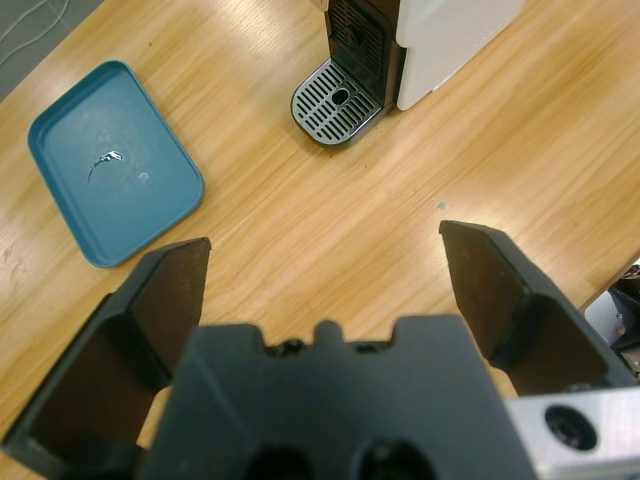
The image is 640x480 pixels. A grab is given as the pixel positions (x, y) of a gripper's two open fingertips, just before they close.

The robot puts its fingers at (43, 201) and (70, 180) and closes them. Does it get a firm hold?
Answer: Yes

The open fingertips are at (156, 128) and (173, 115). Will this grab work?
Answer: Yes

